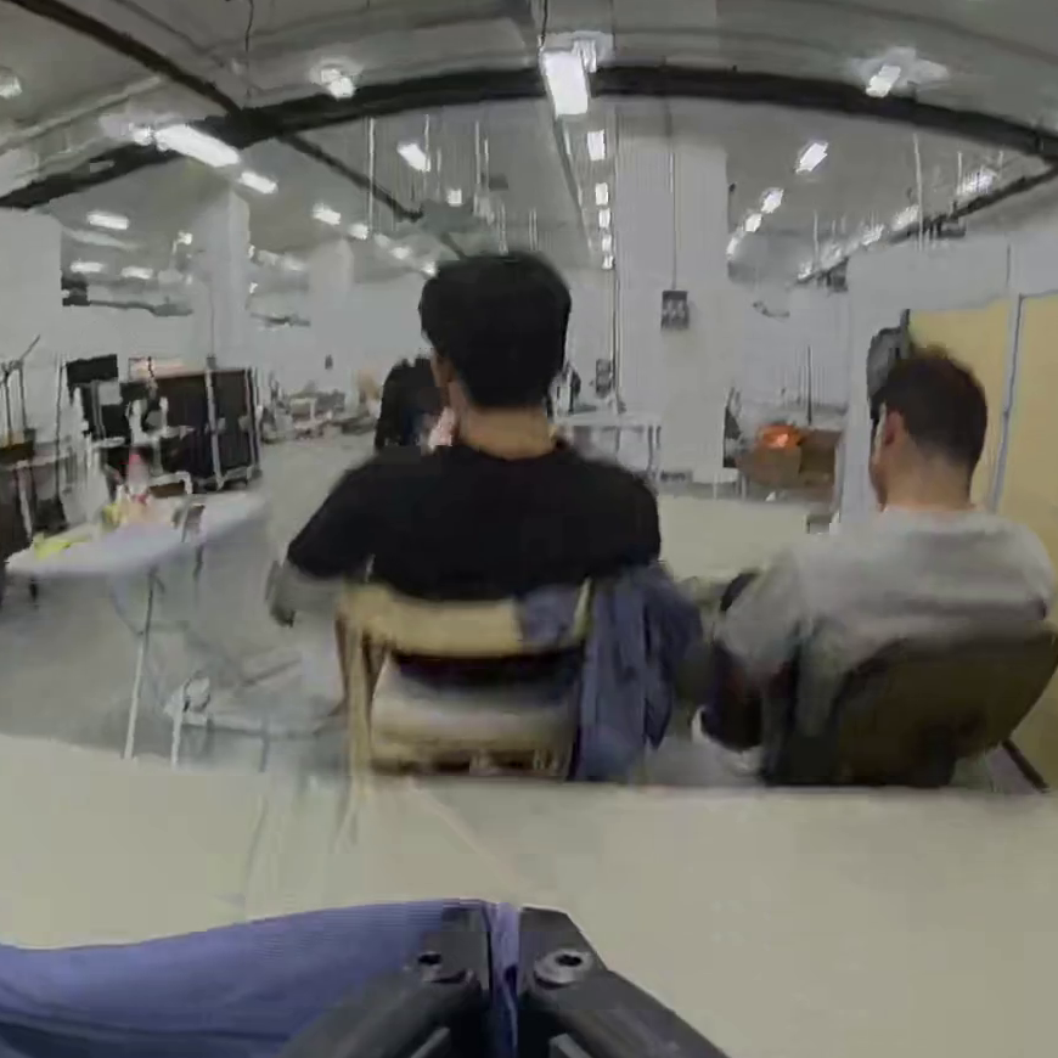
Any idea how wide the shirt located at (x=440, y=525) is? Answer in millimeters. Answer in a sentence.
The real width of the shirt located at (x=440, y=525) is roughly 208 mm.
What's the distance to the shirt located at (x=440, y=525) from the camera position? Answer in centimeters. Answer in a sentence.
Measured from the camera, the shirt located at (x=440, y=525) is 92.7 cm away.
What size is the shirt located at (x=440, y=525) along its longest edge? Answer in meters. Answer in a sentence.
The longest visible dimension of the shirt located at (x=440, y=525) is 0.513 m.
